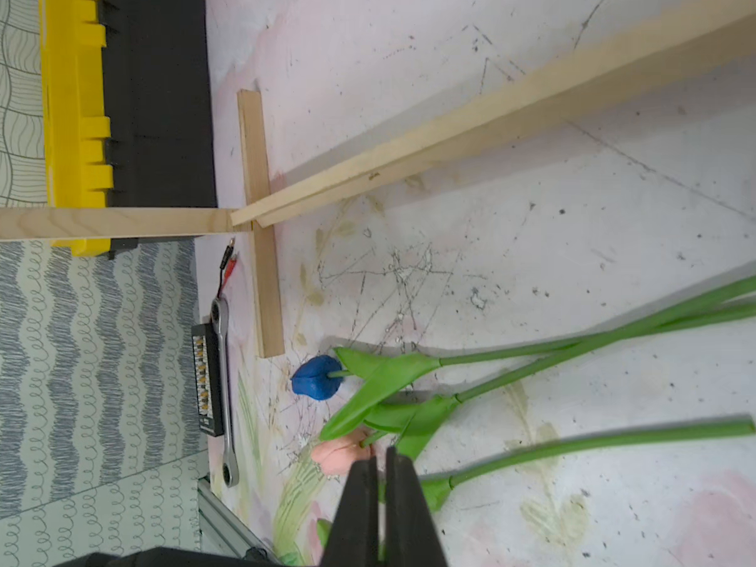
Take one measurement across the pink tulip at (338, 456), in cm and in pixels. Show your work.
Actual size ≈ 3.8 cm
Edge pixels: (319, 464), (363, 447)
Apparent size = √((363 - 319)² + (464 - 447)²) = 47 px
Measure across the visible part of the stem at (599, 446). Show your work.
Actual size ≈ 15.9 cm
Edge pixels: (456, 472), (752, 420)
Apparent size = √((752 - 456)² + (472 - 420)²) = 301 px
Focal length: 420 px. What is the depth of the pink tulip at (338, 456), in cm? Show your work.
Distance = focal length · actual size / apparent size = 420 · 3.8 / 47 = 34.0 cm
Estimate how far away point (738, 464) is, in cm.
16.4
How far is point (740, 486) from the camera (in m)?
0.164
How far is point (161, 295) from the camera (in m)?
0.675
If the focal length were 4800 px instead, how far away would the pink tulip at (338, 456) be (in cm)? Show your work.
Distance = focal length · actual size / apparent size = 4800 · 3.8 / 47 = 388.1 cm
